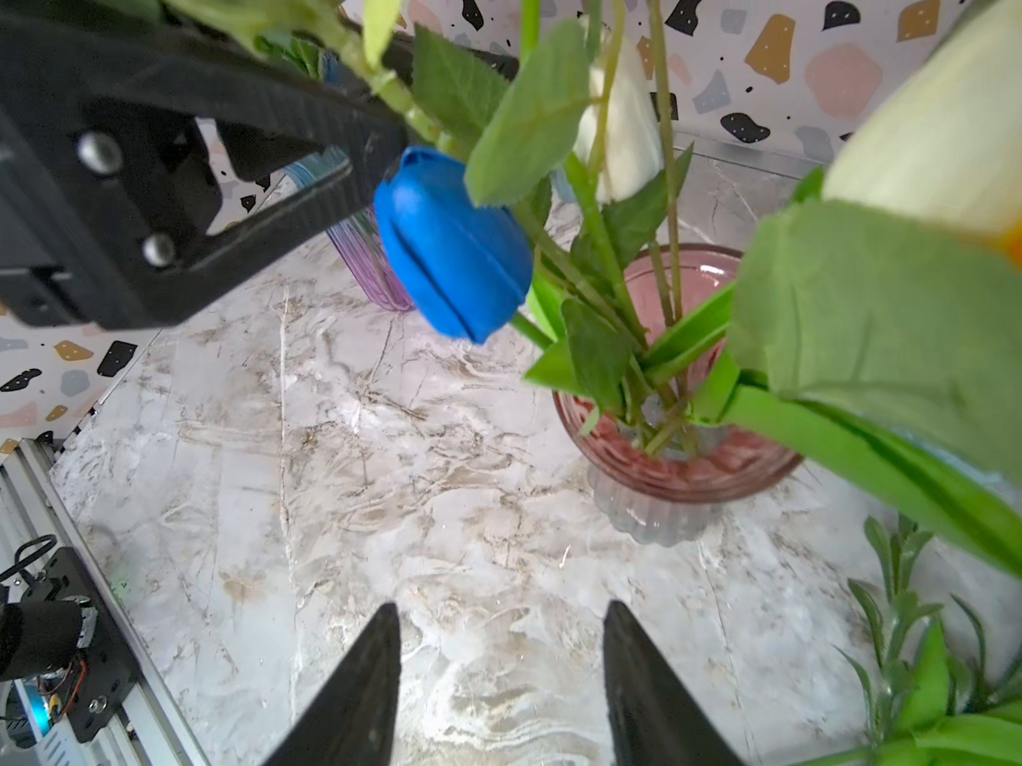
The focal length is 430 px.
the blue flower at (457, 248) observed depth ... 95 mm.
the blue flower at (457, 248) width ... 25 mm.
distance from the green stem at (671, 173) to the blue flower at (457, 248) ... 89 mm.
